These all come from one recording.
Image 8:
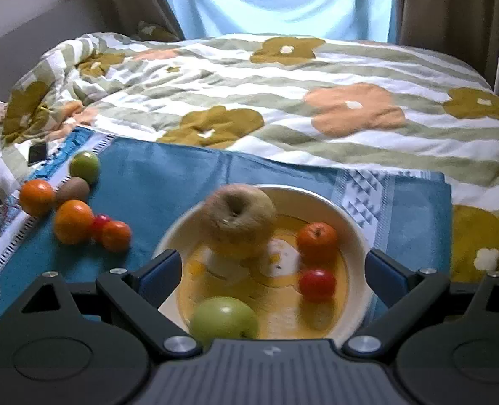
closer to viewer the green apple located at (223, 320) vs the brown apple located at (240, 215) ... The green apple.
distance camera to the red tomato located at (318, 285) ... 10 inches.
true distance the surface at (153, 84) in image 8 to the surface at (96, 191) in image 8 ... 32 inches.
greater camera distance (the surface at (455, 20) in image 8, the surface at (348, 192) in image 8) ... The surface at (455, 20) in image 8.
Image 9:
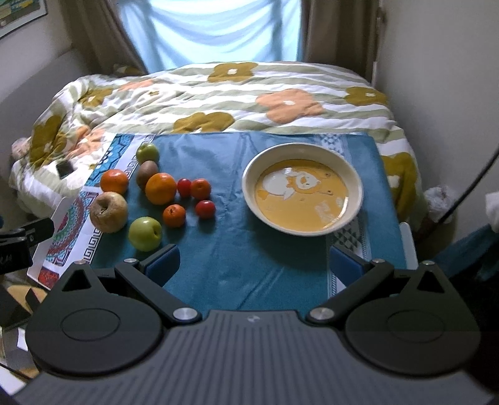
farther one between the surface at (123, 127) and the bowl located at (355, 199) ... The surface at (123, 127).
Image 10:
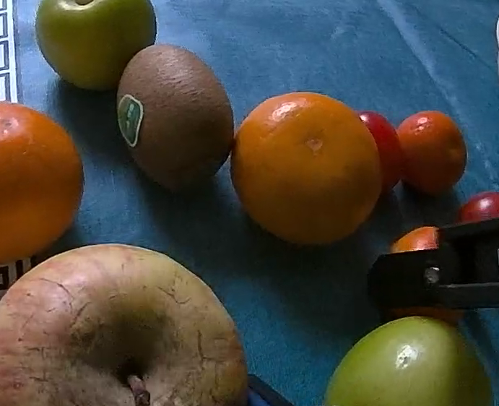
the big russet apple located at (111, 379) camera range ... 4 inches.
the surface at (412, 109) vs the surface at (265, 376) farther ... The surface at (412, 109).
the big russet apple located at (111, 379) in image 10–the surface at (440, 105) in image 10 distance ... 10 inches.
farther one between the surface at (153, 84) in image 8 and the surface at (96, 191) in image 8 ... The surface at (153, 84) in image 8.
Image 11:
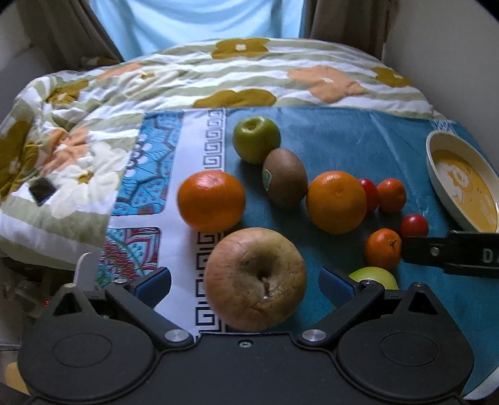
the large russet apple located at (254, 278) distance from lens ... 6 inches.
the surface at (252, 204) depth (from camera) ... 9 inches.
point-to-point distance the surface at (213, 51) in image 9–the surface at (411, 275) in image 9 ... 71 inches.
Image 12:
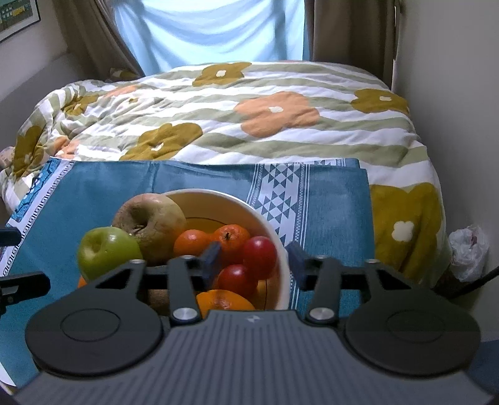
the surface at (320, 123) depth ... 27 inches.
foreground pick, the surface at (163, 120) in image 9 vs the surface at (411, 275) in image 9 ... The surface at (411, 275) in image 9.
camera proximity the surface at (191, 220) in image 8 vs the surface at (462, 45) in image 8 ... The surface at (191, 220) in image 8.
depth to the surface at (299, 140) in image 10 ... 8 inches.
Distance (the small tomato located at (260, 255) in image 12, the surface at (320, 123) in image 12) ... 24 inches.
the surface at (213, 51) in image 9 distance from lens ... 58 inches.
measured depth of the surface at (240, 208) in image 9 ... 15 inches.
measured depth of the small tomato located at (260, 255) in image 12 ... 7 inches.
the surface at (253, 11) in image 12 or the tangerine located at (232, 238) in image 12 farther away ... The surface at (253, 11) in image 12.
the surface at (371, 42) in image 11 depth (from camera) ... 40 inches.
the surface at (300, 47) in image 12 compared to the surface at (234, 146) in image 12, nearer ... The surface at (234, 146) in image 12.
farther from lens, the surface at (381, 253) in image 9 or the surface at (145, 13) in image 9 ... The surface at (145, 13) in image 9.
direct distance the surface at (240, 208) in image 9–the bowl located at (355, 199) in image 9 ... 8 inches.
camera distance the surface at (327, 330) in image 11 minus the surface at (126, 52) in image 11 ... -42 inches.
